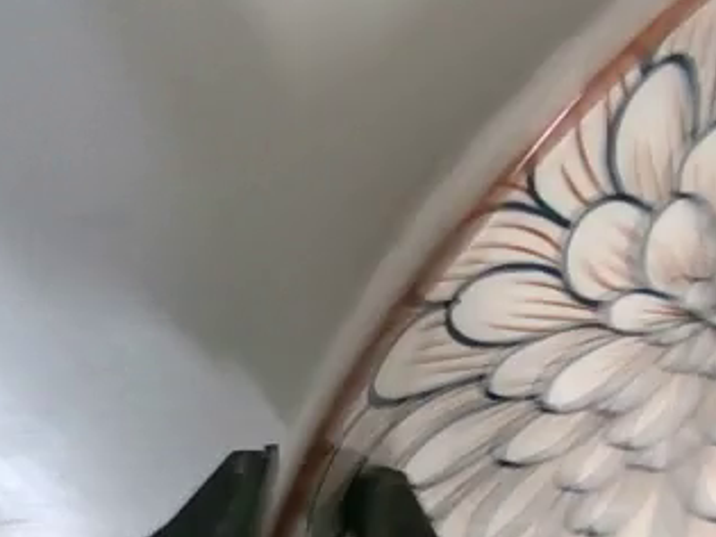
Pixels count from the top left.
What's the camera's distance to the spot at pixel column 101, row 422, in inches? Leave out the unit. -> 5.7
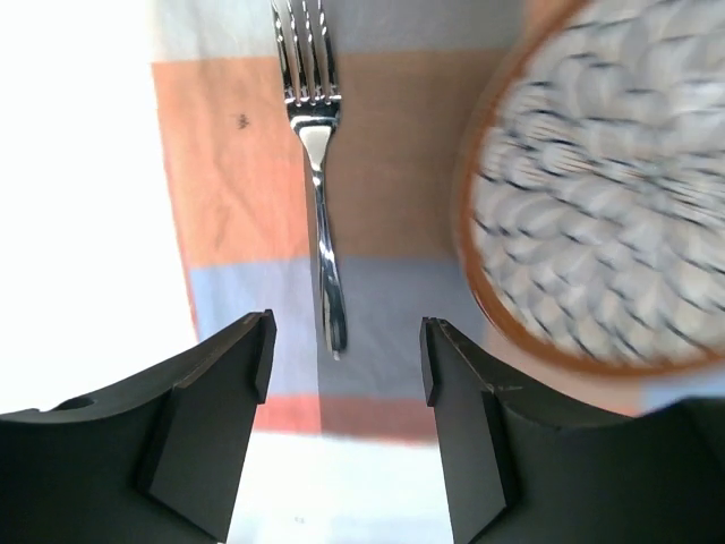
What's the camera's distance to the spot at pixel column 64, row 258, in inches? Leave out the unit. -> 10.4
